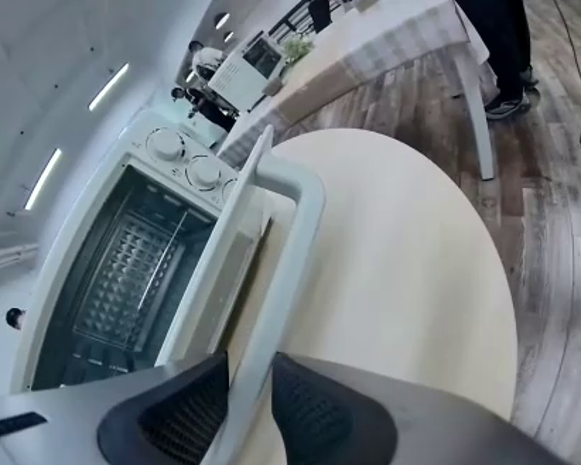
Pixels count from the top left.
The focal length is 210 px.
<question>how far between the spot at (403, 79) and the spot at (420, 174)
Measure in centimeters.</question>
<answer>About 208.7 centimeters, straight-line.</answer>
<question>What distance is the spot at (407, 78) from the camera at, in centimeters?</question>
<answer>That's 160.5 centimeters.</answer>
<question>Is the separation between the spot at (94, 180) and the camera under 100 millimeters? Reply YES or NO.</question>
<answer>NO</answer>
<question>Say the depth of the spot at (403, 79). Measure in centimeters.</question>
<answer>I'd estimate 164.1 centimeters.</answer>
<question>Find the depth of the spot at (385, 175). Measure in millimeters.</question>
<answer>Maybe 276 millimeters.</answer>
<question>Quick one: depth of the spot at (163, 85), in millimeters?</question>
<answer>Depth: 4252 millimeters.</answer>
